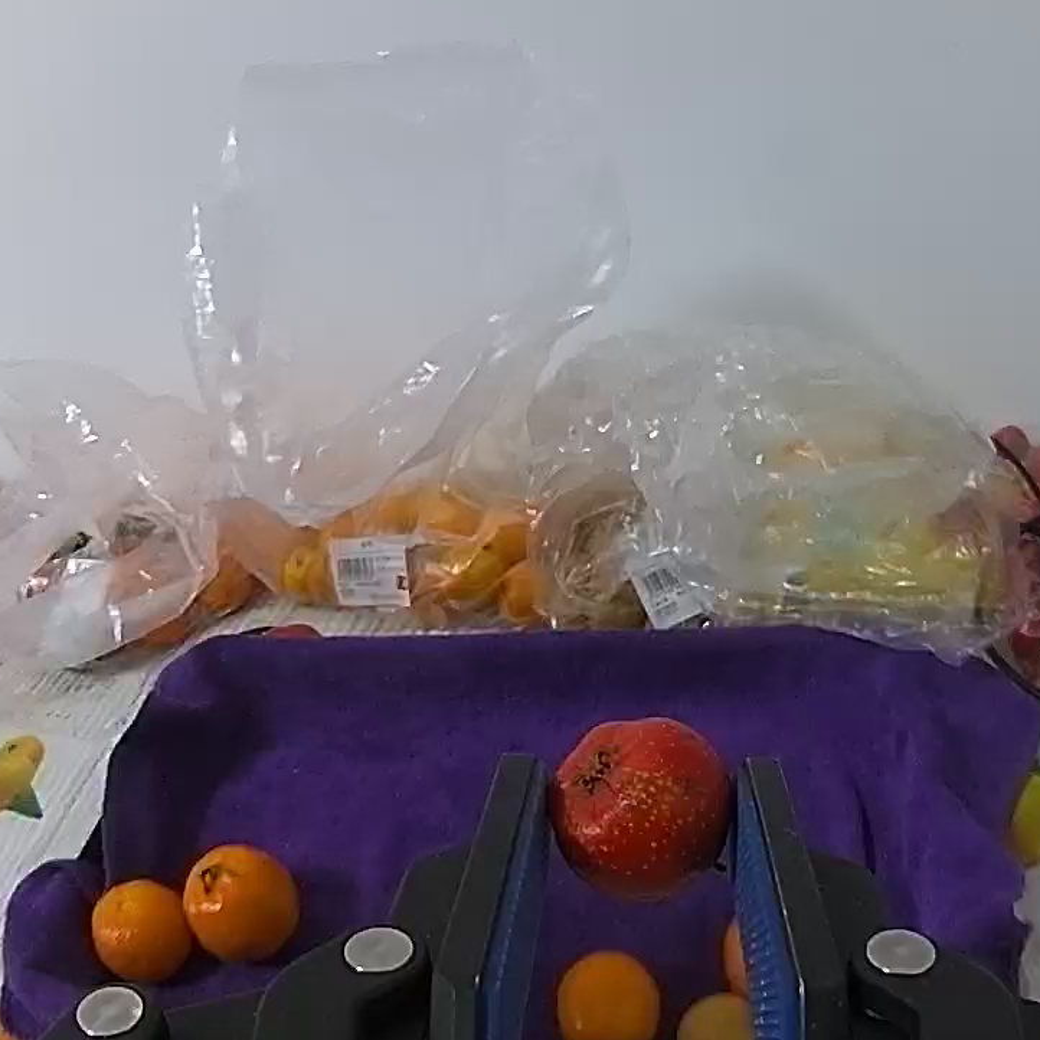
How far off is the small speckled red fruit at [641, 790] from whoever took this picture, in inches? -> 4.2 inches
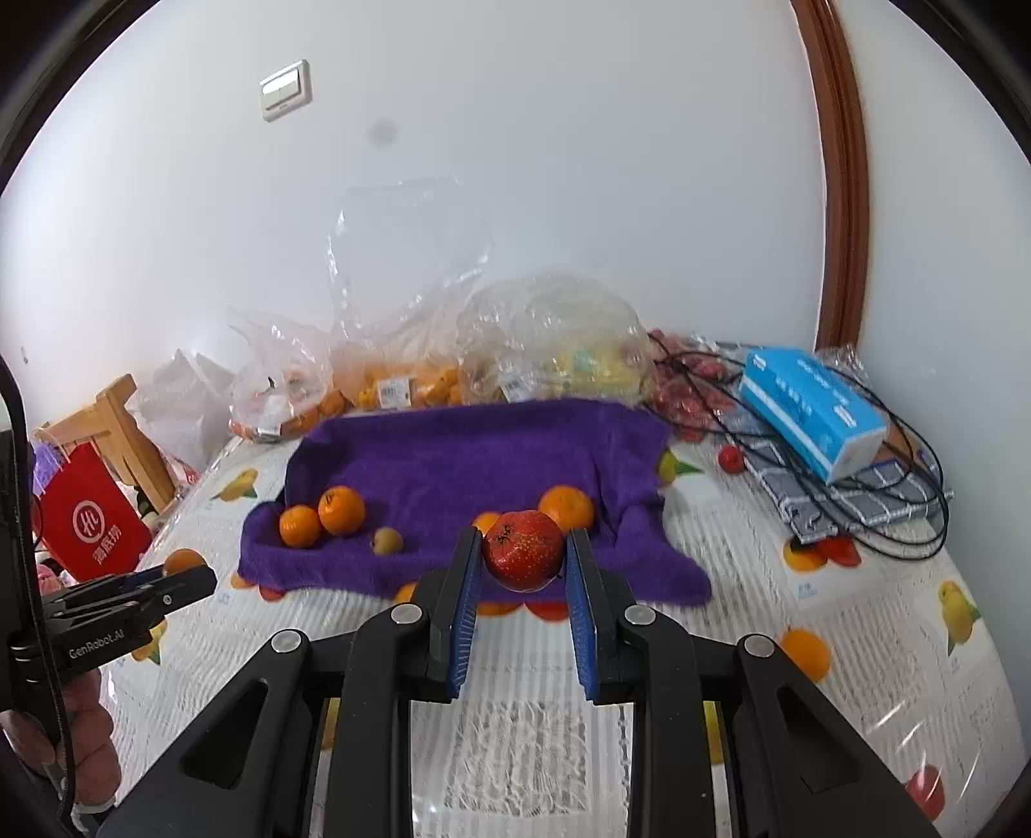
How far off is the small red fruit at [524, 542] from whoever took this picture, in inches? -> 4.2 inches
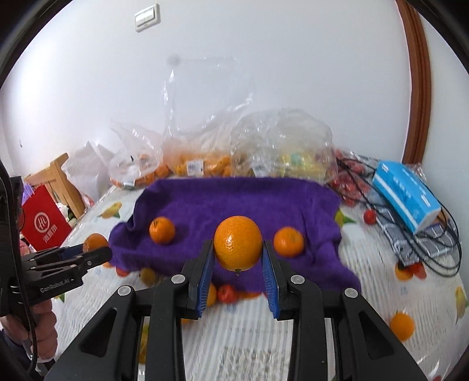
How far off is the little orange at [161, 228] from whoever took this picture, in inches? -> 10.3 inches
